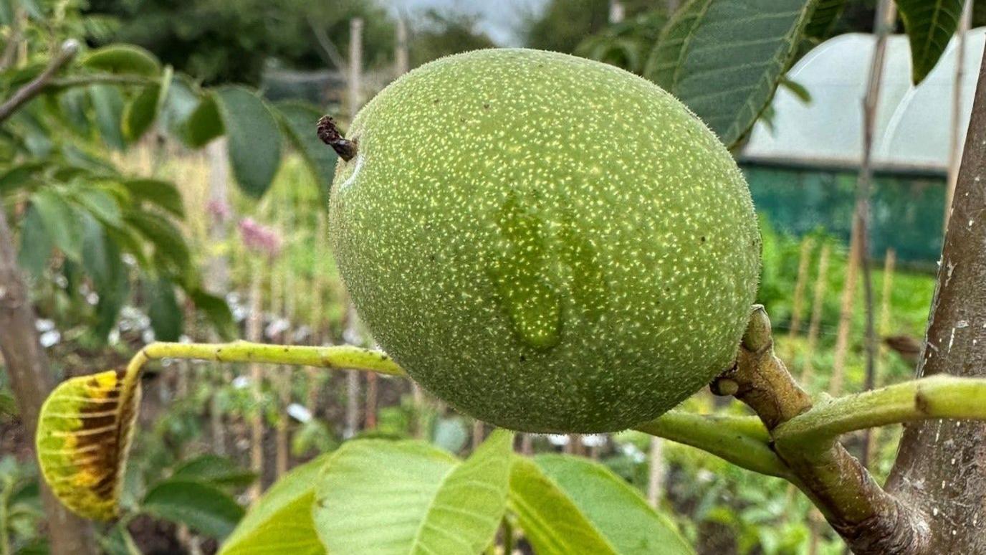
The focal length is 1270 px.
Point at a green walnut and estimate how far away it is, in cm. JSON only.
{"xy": [543, 239], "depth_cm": 13.4}
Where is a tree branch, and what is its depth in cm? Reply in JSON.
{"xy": [818, 457], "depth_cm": 13.4}
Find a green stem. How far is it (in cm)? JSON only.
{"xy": [271, 355], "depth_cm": 15.4}
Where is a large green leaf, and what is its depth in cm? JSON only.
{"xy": [413, 497], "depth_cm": 15.8}
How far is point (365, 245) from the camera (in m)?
0.139
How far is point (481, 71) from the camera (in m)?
0.141
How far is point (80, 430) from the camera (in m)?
0.171
